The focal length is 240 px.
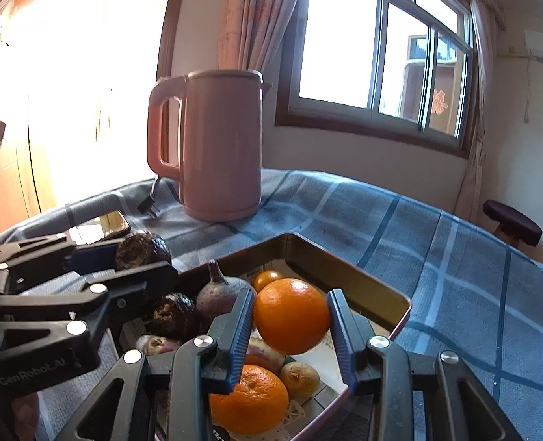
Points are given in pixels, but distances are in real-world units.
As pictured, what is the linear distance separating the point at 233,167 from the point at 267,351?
10.69 inches

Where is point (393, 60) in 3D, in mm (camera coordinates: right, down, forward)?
(754, -1052, 1156)

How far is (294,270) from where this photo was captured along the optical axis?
0.864ft

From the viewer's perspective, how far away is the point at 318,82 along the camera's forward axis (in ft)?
3.676

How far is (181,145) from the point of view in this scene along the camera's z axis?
34.9 cm

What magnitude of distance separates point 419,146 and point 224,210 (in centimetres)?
158.3

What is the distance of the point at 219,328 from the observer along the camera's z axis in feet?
0.284

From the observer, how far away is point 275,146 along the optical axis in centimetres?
111.9

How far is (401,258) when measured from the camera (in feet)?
0.884

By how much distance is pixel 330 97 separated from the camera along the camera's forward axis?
1.185m

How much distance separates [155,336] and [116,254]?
0.205 ft

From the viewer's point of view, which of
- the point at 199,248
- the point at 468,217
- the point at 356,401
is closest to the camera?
the point at 356,401

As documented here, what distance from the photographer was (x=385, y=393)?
0.047 metres

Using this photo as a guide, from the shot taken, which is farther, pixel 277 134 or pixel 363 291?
pixel 277 134

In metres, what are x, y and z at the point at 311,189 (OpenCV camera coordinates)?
(0.067, -0.053, 0.404)

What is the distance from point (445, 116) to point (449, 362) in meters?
2.223

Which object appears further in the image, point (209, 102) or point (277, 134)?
point (277, 134)

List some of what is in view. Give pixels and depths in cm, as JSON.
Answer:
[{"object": "orange", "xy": [291, 315], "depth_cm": 9.8}]
